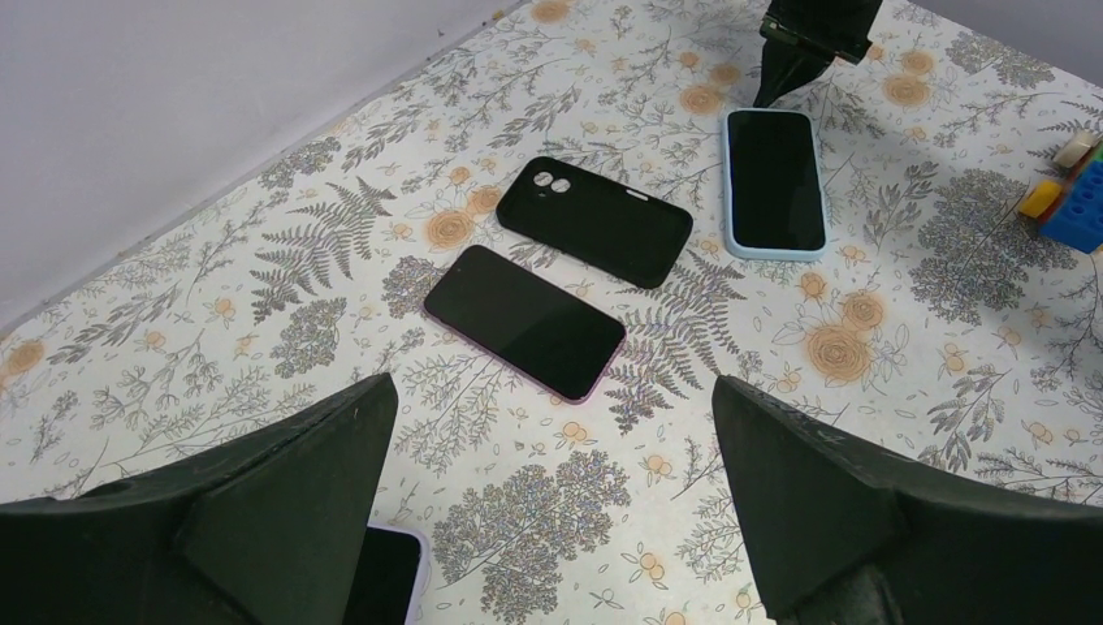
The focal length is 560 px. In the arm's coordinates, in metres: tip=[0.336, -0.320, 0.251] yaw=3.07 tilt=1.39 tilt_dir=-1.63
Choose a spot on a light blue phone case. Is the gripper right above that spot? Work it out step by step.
Light blue phone case: at (748, 253)
Going straight down, the gripper lands at: (576, 532)
Error right in the image ~ 0.137 m
Error up in the image ~ 0.199 m
Image right, in the arm's axes = (cos(yaw), sin(yaw)) = (cos(3.07), sin(3.07)) = (-0.997, 0.072)
Image up, in the arm's axes = (-sin(yaw), cos(yaw)) = (-0.072, -0.997)
Move = error right * image right + error up * image up = 0.137 * (-0.997, 0.072) + 0.199 * (-0.072, -0.997) = (-0.151, -0.189) m
Target = tip + move = (0.336, -0.320) + (-0.151, -0.189) = (0.185, -0.509) m
Distance to move = sqrt((-0.151)**2 + (-0.189)**2) = 0.242 m
Lined up (within 0.02 m)? 0.242 >= 0.02, so no
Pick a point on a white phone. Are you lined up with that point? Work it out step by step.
White phone: at (775, 211)
Going straight down, the gripper lands at: (576, 532)
Error right in the image ~ 0.162 m
Error up in the image ~ 0.232 m
Image right, in the arm's axes = (cos(yaw), sin(yaw)) = (cos(3.07), sin(3.07)) = (-0.997, 0.072)
Image up, in the arm's axes = (-sin(yaw), cos(yaw)) = (-0.072, -0.997)
Move = error right * image right + error up * image up = 0.162 * (-0.997, 0.072) + 0.232 * (-0.072, -0.997) = (-0.178, -0.220) m
Target = tip + move = (0.336, -0.320) + (-0.178, -0.220) = (0.158, -0.540) m
Distance to move = sqrt((-0.178)**2 + (-0.220)**2) = 0.283 m
Lined up (within 0.02 m)? 0.283 >= 0.02, so no
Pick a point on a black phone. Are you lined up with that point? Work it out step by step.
Black phone: at (500, 305)
Going straight down, the gripper lands at: (576, 532)
Error right in the image ~ -0.054 m
Error up in the image ~ 0.161 m
Image right, in the arm's axes = (cos(yaw), sin(yaw)) = (cos(3.07), sin(3.07)) = (-0.997, 0.072)
Image up, in the arm's axes = (-sin(yaw), cos(yaw)) = (-0.072, -0.997)
Move = error right * image right + error up * image up = -0.054 * (-0.997, 0.072) + 0.161 * (-0.072, -0.997) = (0.042, -0.164) m
Target = tip + move = (0.336, -0.320) + (0.042, -0.164) = (0.378, -0.484) m
Distance to move = sqrt(0.042**2 + (-0.164)**2) = 0.169 m
Lined up (within 0.02 m)? 0.169 >= 0.02, so no
